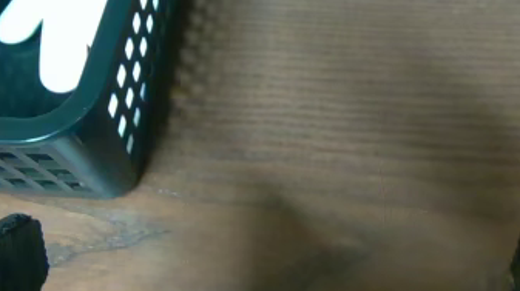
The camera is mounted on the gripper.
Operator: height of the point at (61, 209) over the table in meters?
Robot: 0.000
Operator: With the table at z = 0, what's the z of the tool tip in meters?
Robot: 0.101
